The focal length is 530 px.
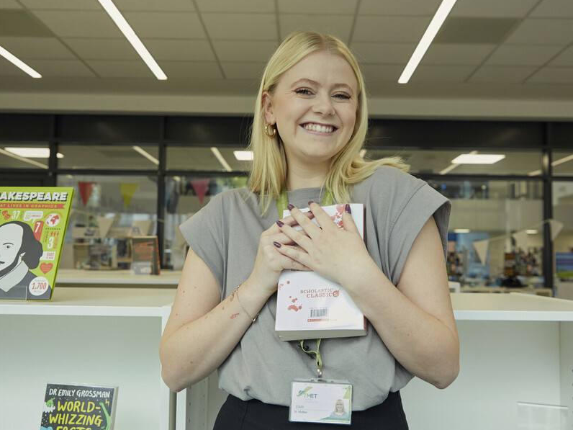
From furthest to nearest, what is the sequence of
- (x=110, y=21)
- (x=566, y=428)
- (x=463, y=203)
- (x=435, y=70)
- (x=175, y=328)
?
(x=463, y=203) > (x=435, y=70) > (x=110, y=21) > (x=566, y=428) > (x=175, y=328)

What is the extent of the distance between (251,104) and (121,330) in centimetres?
498

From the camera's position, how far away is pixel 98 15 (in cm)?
439

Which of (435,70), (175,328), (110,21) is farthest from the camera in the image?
(435,70)

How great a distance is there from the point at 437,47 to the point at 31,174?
484 cm

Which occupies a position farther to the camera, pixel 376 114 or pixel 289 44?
pixel 376 114

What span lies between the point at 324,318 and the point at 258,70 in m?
4.96

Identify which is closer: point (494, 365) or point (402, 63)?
point (494, 365)

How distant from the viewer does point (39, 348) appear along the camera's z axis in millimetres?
1633

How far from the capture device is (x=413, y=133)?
6.43 m

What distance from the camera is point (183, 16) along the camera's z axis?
4395 mm

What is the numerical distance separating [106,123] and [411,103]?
3.67 metres

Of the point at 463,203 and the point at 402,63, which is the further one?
the point at 463,203

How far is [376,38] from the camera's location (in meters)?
4.72

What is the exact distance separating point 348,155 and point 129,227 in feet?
19.2

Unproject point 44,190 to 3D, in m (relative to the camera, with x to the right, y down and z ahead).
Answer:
(-0.61, -0.06, 1.36)

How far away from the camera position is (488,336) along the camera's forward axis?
1.59 m

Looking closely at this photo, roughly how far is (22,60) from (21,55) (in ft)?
0.47

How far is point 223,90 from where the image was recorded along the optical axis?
6155 mm

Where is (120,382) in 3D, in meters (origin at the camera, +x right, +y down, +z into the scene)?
(-0.50, 0.50, 1.60)

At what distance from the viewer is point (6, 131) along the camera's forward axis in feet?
21.4

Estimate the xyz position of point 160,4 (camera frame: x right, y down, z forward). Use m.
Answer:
(-0.98, -1.64, 4.20)

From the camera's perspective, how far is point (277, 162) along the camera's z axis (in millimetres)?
1053
